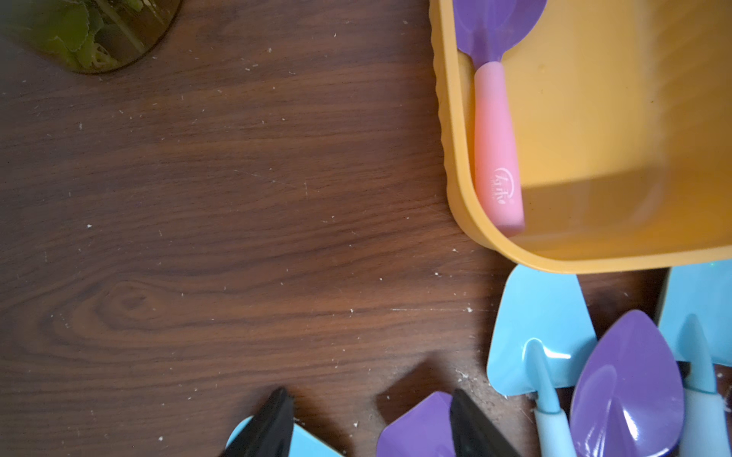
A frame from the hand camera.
which one closer to gripper, the yellow box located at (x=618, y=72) or the glossy purple shovel located at (x=494, y=24)? Answer in a sentence.
Answer:
Between the yellow box and the glossy purple shovel located at (x=494, y=24), the end effector is closest to the glossy purple shovel.
